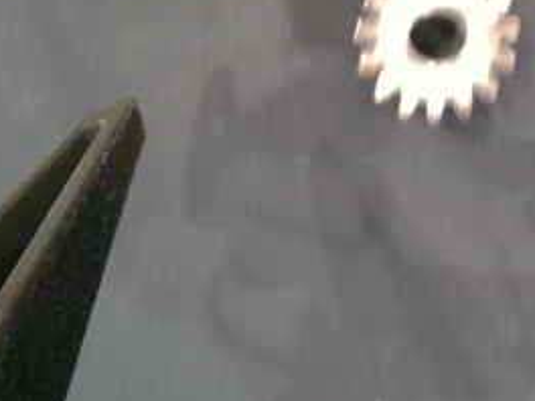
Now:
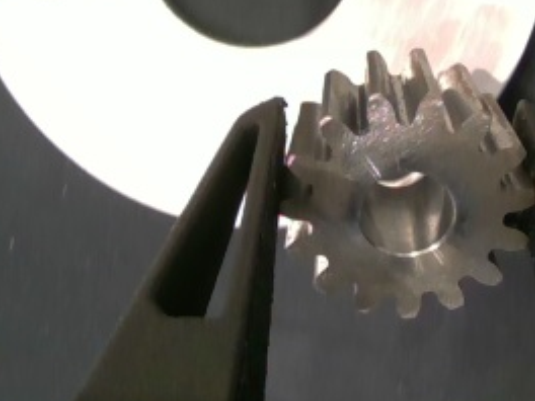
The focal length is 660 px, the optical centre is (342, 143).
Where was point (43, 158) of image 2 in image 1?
out of view
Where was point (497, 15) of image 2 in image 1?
out of view
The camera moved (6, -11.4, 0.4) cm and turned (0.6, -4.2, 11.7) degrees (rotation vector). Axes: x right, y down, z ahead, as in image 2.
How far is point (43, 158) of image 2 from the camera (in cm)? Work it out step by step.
Same point in image 1: out of view, so can't triangulate
Estimated depth ≈ 16.9 cm
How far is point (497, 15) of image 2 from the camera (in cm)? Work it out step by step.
Same point in image 1: out of view, so can't triangulate
Estimated depth ≈ 15.0 cm
